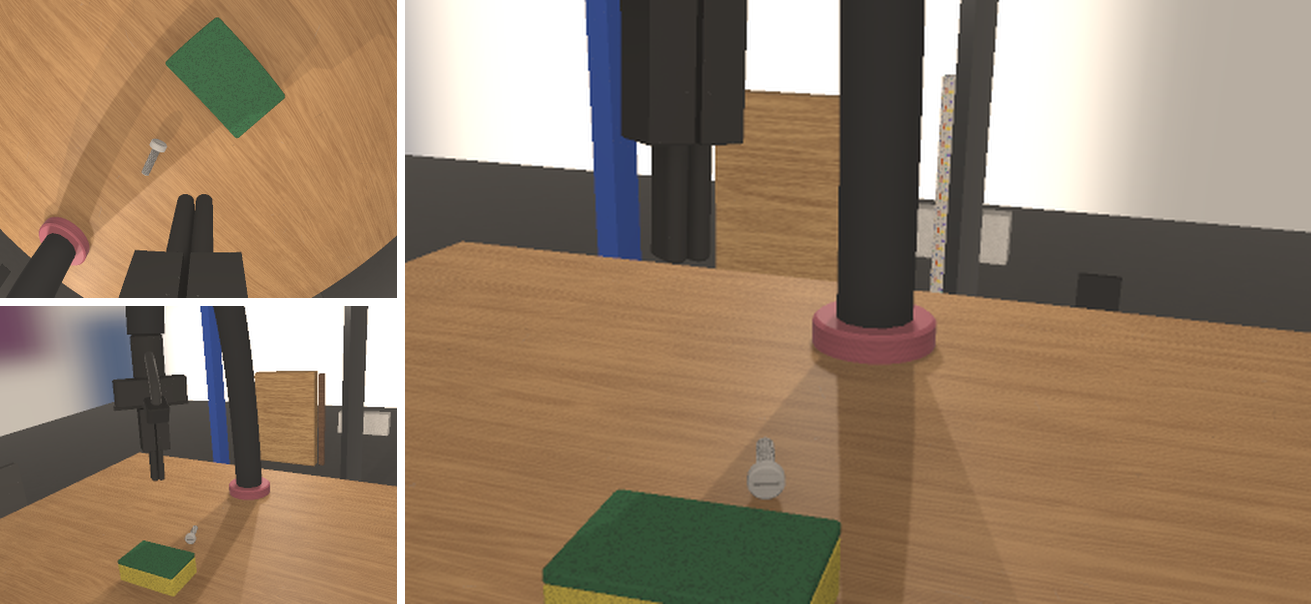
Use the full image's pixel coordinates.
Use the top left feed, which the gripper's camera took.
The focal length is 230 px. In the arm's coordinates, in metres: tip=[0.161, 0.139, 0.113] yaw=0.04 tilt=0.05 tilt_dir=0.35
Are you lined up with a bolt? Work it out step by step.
Bolt: pixel (156, 149)
Going straight down, the gripper lands at: (196, 144)
Gap right in the picture ≈ -0.043 m
Gap up in the picture ≈ 0.001 m
Picture right, in the arm's axes = (cos(yaw), sin(yaw)) = (cos(0.04), sin(0.04)) = (0.999, 0.040)
Picture up, in the arm's axes = (-sin(yaw), cos(yaw)) = (-0.040, 0.999)
Move = gap right * picture right + gap up * picture up = -0.043 * (0.999, 0.040) + 0.001 * (-0.040, 0.999) = (-0.043, -0.001) m
Goal = tip + move = (0.161, 0.139) + (-0.043, -0.001) = (0.118, 0.138) m
Distance to move = sqrt((-0.043)^2 + (-0.001)^2) = 0.043 m
Lined up (within 0.02 m)? 0.043 >= 0.02, so no
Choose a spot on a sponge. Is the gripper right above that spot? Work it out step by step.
Sponge: pixel (226, 77)
Going straight down, the gripper lands at: (196, 144)
Gap right in the picture ≈ 0.029 m
Gap up in the picture ≈ 0.075 m
Picture right, in the arm's axes = (cos(yaw), sin(yaw)) = (cos(0.04), sin(0.04)) = (0.999, 0.040)
Picture up, in the arm's axes = (-sin(yaw), cos(yaw)) = (-0.040, 0.999)
Move = gap right * picture right + gap up * picture up = 0.029 * (0.999, 0.040) + 0.075 * (-0.040, 0.999) = (0.026, 0.076) m
Goal = tip + move = (0.161, 0.139) + (0.026, 0.076) = (0.187, 0.215) m
Distance to move = sqrt(0.026^2 + 0.076^2) = 0.080 m
Lined up (within 0.02 m)? 0.080 >= 0.02, so no
